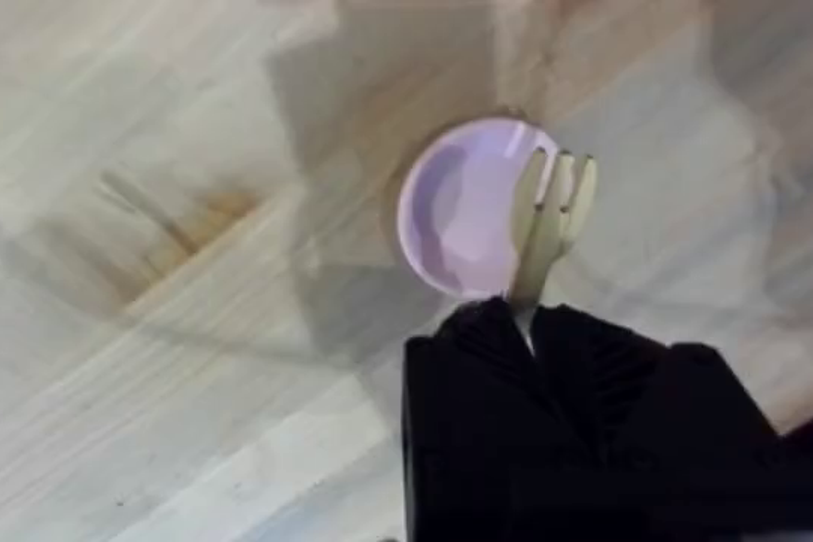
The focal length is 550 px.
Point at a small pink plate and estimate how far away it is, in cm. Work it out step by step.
Pixel: (456, 211)
Endpoints: (436, 288), (498, 117)
Size in the image = sqrt((498 - 436)**2 + (288 - 117)**2) = 182 px
Actual size ~ 7.8 cm
Distance = focal length * actual size / size in the image = 550 * 7.8 / 182 = 23.6 cm
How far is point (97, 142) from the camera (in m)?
0.206
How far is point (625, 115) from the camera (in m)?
0.241
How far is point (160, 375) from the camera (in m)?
0.252
